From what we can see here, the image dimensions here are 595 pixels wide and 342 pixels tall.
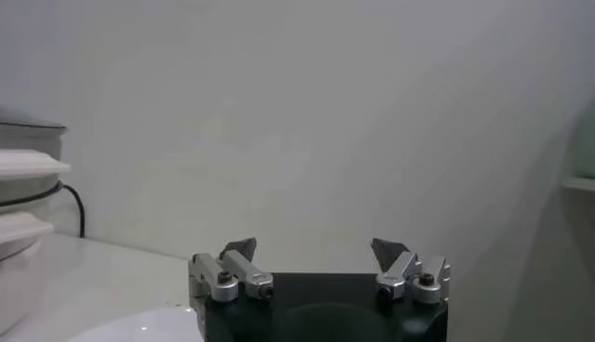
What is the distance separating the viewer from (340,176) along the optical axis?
0.553 metres

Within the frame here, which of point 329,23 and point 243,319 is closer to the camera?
point 243,319

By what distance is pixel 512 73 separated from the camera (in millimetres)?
523

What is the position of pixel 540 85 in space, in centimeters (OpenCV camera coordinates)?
(41.5, -14.9, 52.2)

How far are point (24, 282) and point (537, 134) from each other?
2.510 feet

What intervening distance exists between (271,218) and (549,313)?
533 mm

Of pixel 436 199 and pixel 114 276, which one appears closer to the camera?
pixel 114 276

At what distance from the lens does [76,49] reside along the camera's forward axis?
1.898 ft

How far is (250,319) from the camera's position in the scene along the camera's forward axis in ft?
0.411

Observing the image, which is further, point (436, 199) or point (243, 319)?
point (436, 199)

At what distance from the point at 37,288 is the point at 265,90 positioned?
426 mm

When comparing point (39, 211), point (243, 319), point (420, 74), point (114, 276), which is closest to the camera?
point (243, 319)

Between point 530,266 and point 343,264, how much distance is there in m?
0.336

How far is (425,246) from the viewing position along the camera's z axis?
555 millimetres

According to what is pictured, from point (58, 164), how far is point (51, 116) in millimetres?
411

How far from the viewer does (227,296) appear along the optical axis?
0.138 metres

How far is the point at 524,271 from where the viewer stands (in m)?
0.546

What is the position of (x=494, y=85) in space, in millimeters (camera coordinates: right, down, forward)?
(337, -151, 526)

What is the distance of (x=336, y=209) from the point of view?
558 mm

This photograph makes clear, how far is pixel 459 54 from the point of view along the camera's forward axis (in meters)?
0.526

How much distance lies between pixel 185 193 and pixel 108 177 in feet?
0.517

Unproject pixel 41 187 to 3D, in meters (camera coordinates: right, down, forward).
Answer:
(-0.272, 0.016, 0.316)

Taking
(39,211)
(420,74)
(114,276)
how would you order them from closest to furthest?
(39,211), (114,276), (420,74)
